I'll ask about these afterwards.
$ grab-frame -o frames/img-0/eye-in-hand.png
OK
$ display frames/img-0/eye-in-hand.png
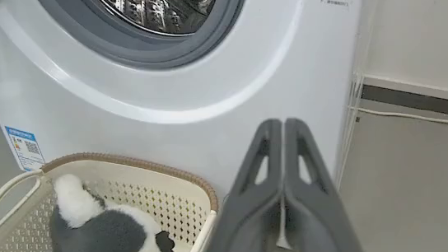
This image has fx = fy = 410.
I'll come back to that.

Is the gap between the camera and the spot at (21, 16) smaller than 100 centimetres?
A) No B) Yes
B
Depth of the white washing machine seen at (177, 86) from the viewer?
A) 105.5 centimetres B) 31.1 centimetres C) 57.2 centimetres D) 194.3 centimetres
C
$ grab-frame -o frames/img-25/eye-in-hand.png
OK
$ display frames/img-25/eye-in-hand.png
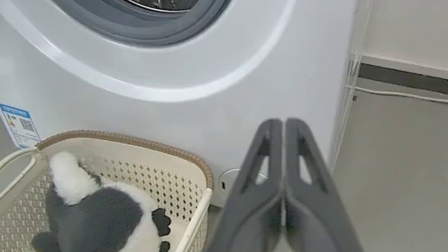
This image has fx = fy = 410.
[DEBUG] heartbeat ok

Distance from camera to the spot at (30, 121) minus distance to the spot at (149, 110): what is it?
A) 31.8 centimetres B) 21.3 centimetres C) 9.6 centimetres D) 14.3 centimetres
D
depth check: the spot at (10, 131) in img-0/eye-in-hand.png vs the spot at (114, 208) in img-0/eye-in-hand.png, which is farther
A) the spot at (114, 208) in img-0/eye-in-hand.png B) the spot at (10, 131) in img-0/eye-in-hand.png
B
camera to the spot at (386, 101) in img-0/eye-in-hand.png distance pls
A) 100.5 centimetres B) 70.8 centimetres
A
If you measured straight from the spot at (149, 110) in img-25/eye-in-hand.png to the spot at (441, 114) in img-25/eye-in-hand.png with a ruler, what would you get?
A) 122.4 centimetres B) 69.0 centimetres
B
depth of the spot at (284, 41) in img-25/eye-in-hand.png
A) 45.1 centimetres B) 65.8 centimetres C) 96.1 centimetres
A
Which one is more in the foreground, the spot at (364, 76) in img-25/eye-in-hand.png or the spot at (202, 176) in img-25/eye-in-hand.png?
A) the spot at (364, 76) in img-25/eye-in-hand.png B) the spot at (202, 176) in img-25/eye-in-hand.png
B
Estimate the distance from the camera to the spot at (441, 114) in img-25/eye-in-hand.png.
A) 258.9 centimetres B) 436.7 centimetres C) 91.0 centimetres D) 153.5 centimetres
C
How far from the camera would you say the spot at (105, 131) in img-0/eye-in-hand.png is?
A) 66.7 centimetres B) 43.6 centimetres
A
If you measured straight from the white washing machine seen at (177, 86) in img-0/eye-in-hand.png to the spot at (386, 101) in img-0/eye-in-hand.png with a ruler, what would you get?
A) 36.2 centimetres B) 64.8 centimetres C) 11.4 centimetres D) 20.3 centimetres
B
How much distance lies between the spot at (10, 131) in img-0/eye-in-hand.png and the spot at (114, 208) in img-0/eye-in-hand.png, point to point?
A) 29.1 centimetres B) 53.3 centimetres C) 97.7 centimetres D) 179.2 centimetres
A
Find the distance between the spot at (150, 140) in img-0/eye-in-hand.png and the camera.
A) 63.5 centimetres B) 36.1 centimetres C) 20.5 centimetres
A
